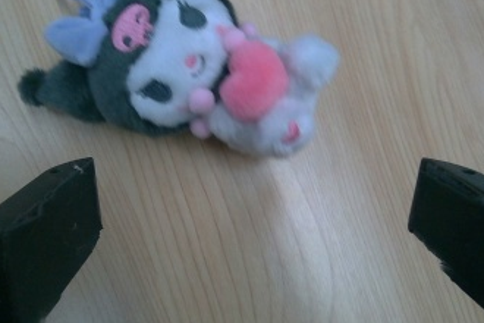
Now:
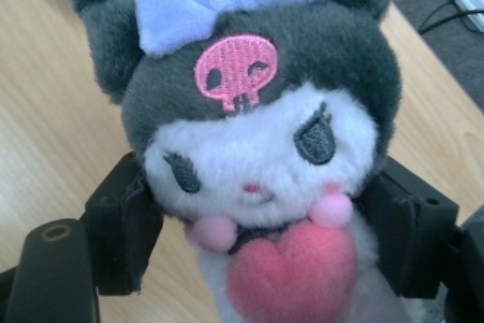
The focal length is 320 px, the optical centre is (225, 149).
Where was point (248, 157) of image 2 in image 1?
moved
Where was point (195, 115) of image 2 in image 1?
moved
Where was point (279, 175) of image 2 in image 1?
moved
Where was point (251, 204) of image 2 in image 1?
moved
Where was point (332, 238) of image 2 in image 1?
moved
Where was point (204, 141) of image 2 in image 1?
moved
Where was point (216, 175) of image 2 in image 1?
moved
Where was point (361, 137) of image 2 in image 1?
moved
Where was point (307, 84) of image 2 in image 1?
moved
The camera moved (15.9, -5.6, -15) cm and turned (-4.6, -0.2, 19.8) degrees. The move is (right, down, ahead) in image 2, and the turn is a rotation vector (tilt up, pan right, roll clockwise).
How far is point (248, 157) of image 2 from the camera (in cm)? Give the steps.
In image 1: it moved, so can't triangulate
Depth ~ 7.1 cm
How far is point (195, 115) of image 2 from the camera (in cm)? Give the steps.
In image 1: it moved, so can't triangulate
Depth ~ 7.0 cm
